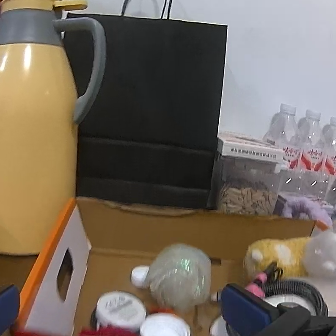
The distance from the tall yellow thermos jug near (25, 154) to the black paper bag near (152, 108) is 22.1 centimeters.
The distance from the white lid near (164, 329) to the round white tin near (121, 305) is 4.0 centimeters.
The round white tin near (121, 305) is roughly 4.2 centimeters across.
